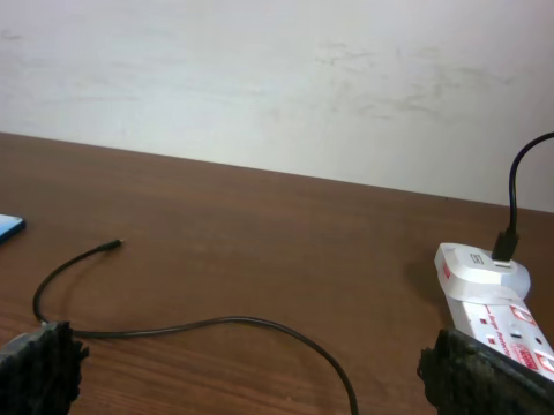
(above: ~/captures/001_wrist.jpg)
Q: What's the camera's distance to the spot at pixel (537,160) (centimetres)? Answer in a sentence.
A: From the lens, the spot at pixel (537,160) is about 57.8 cm away.
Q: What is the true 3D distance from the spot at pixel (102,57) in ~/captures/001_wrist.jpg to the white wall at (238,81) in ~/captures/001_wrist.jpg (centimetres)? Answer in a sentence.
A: The real-world distance between the spot at pixel (102,57) in ~/captures/001_wrist.jpg and the white wall at (238,81) in ~/captures/001_wrist.jpg is approximately 22.9 cm.
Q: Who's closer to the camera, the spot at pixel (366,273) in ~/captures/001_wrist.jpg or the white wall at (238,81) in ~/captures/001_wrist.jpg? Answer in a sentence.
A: Comparing the spot at pixel (366,273) in ~/captures/001_wrist.jpg with the white wall at (238,81) in ~/captures/001_wrist.jpg, the nearer to the camera is the spot at pixel (366,273) in ~/captures/001_wrist.jpg.
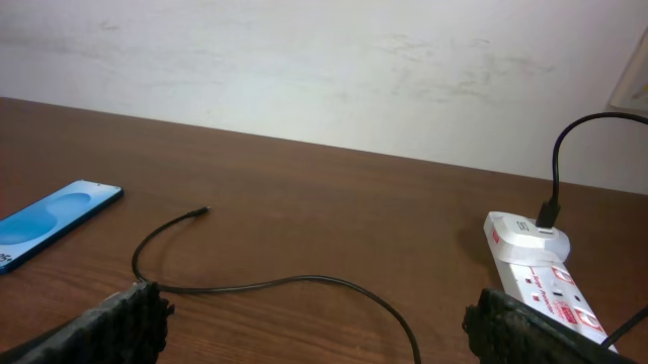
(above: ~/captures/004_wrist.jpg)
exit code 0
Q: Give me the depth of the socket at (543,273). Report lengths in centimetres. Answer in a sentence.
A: Relative to the camera, the socket at (543,273) sits at a depth of 32.4 cm.
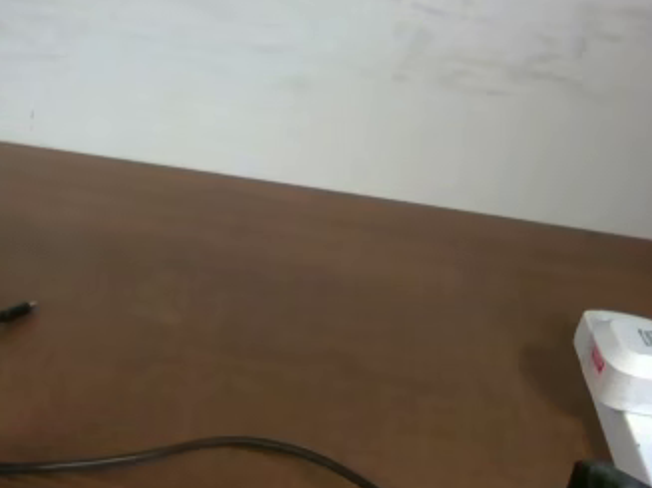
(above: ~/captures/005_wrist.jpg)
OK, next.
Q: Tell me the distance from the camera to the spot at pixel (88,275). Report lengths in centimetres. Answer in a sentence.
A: The z-distance from the camera to the spot at pixel (88,275) is 44.8 cm.
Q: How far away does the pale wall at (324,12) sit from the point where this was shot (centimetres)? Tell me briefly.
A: The pale wall at (324,12) sits 56.1 cm from the camera.
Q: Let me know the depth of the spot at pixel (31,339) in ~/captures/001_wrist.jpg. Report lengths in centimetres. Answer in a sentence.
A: The spot at pixel (31,339) in ~/captures/001_wrist.jpg is at a depth of 7.7 cm.
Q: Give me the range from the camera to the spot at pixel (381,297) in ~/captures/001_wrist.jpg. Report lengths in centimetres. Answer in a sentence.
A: The distance from the camera to the spot at pixel (381,297) in ~/captures/001_wrist.jpg is 38.2 cm.
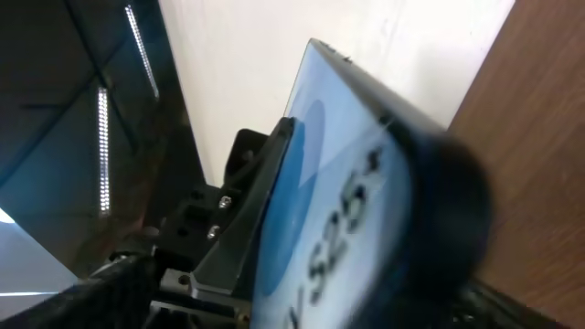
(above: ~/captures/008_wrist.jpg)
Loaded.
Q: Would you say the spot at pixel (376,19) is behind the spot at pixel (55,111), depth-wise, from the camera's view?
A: No.
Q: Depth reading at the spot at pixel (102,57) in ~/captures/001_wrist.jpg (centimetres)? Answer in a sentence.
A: In camera coordinates, the spot at pixel (102,57) in ~/captures/001_wrist.jpg has a depth of 58.9 cm.
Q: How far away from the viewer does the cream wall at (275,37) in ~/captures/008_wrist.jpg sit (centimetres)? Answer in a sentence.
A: The cream wall at (275,37) in ~/captures/008_wrist.jpg appears at a camera distance of 34.1 cm.
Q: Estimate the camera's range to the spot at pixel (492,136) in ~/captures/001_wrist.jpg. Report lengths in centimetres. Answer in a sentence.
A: The depth of the spot at pixel (492,136) in ~/captures/001_wrist.jpg is 56.5 cm.
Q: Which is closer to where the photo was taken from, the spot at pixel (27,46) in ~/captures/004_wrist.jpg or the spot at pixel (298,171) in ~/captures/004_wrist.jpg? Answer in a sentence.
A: Of the spot at pixel (27,46) in ~/captures/004_wrist.jpg and the spot at pixel (298,171) in ~/captures/004_wrist.jpg, the camera is closer to the spot at pixel (298,171) in ~/captures/004_wrist.jpg.
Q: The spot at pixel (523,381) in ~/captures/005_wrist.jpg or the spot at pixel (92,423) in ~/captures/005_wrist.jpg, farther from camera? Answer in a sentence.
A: Between the spot at pixel (523,381) in ~/captures/005_wrist.jpg and the spot at pixel (92,423) in ~/captures/005_wrist.jpg, the greater distance from the camera belongs to the spot at pixel (523,381) in ~/captures/005_wrist.jpg.
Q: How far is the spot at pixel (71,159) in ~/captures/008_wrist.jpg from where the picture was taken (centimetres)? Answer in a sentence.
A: Looking through the camera, the spot at pixel (71,159) in ~/captures/008_wrist.jpg is about 200.7 cm away.
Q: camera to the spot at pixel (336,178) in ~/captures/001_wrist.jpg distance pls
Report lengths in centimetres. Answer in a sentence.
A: By my estimate, the spot at pixel (336,178) in ~/captures/001_wrist.jpg is 62.9 cm from the camera.
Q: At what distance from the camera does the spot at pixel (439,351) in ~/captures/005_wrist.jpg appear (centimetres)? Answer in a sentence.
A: The distance between the camera and the spot at pixel (439,351) in ~/captures/005_wrist.jpg comes out to 42.6 cm.
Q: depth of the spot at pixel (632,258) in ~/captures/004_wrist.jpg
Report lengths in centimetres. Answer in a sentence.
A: The spot at pixel (632,258) in ~/captures/004_wrist.jpg is at a depth of 40.5 cm.
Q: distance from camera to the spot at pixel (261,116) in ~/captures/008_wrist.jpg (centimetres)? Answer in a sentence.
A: Looking through the camera, the spot at pixel (261,116) in ~/captures/008_wrist.jpg is about 42.0 cm away.
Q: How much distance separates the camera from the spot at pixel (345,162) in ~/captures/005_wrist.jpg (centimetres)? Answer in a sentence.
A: From where the picture was taken, the spot at pixel (345,162) in ~/captures/005_wrist.jpg is about 62.2 cm away.
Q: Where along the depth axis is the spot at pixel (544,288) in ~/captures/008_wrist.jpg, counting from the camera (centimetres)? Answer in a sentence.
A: Looking through the camera, the spot at pixel (544,288) in ~/captures/008_wrist.jpg is about 28.8 cm away.
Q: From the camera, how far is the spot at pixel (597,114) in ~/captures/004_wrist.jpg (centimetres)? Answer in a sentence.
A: The spot at pixel (597,114) in ~/captures/004_wrist.jpg has a depth from the camera of 50.3 cm.
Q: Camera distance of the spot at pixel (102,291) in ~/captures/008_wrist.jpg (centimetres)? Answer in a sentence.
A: The spot at pixel (102,291) in ~/captures/008_wrist.jpg sits 7.2 cm from the camera.
